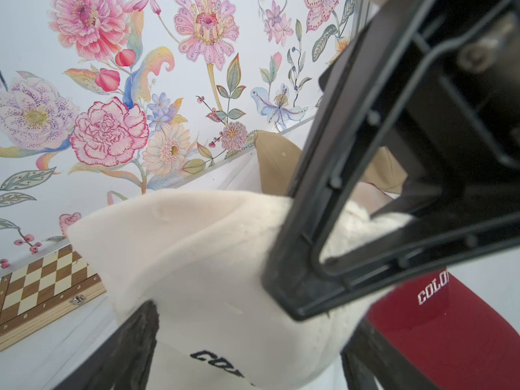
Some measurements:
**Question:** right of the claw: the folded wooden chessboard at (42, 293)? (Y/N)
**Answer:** N.

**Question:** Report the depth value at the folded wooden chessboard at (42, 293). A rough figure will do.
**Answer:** 358 millimetres.

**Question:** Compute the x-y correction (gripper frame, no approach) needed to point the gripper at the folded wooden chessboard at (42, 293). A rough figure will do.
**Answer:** Left: 334 millimetres / down: 215 millimetres.

